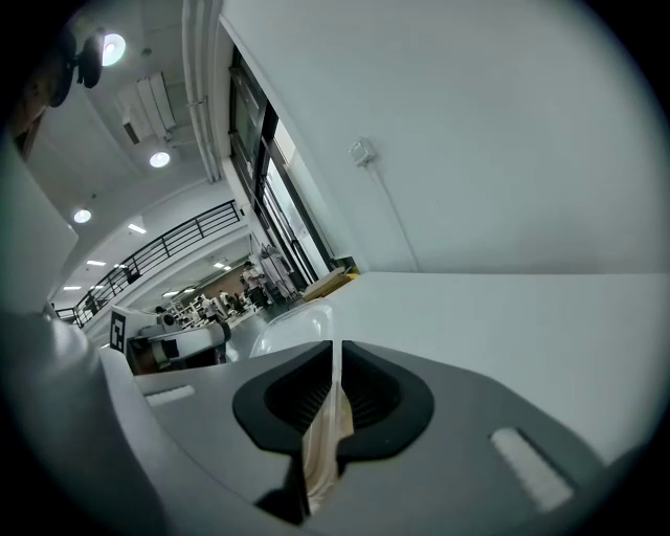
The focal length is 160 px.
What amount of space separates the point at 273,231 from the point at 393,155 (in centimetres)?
331.8

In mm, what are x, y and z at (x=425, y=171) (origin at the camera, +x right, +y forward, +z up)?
(285, 408, 292)

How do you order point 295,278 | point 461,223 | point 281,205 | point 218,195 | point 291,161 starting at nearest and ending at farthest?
1. point 461,223
2. point 291,161
3. point 281,205
4. point 295,278
5. point 218,195

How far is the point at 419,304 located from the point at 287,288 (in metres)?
3.540

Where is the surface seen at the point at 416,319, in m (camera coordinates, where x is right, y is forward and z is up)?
(0.206, 0.357, -0.138)

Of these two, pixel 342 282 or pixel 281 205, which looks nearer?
pixel 342 282

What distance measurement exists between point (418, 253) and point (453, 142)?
1.322 ft

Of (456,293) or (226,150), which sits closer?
(456,293)

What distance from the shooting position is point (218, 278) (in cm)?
496.6

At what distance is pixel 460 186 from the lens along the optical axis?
13.77 inches

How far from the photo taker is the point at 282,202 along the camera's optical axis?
237.6cm

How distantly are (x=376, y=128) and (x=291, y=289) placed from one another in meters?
3.664

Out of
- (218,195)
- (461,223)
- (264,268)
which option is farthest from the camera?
(218,195)

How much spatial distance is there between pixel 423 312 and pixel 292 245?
2.597 m

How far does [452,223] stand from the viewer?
0.419 metres

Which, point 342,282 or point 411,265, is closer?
point 411,265

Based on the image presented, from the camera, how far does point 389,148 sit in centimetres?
45.5

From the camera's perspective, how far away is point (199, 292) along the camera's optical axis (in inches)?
186.43

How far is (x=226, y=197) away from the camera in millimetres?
4531

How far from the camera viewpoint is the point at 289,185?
1.814m

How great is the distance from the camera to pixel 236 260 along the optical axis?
16.749 feet

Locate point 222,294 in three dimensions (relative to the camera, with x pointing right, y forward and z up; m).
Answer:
(-3.886, 4.763, -1.044)

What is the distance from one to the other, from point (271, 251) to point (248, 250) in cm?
238.8
